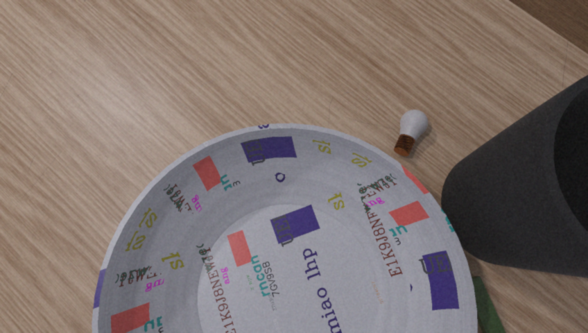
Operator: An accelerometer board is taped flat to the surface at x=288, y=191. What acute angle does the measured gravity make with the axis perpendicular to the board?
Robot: Approximately 38 degrees
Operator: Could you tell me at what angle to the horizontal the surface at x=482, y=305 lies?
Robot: Approximately 0 degrees
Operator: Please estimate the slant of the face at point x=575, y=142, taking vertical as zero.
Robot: Approximately 3 degrees
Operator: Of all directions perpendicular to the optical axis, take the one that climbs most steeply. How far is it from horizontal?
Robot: Approximately 13 degrees
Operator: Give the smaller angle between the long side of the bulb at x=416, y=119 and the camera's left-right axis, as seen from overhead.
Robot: Approximately 64 degrees
